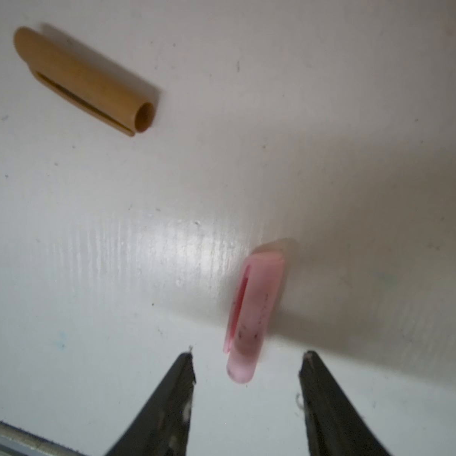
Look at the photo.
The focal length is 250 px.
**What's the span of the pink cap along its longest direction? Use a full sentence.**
The physical length of the pink cap comes to roughly 2.5 in.

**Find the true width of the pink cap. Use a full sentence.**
To grasp the pink cap, the gripper must open about 0.7 in.

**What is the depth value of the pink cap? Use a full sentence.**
The picture puts the pink cap at a depth of 4.3 in.

